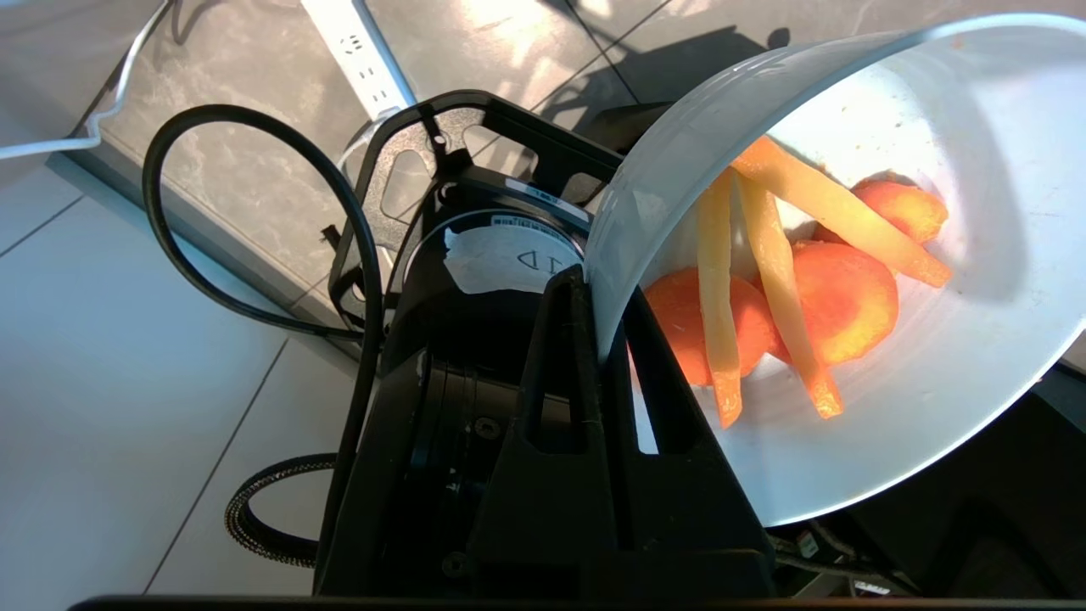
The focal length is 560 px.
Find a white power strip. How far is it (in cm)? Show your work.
Position in the image: (360, 59)
Edges: (338, 63), (381, 37)
Span in pixels = sqrt((381 - 338)^2 + (63 - 37)^2) = 50 px
Real span: about 6.3 cm
Depth = focal length * real span / span in pixels = 560 * 6.3 / 50 = 70.6 cm
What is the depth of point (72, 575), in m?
0.543
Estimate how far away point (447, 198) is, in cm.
23.8
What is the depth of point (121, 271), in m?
0.730
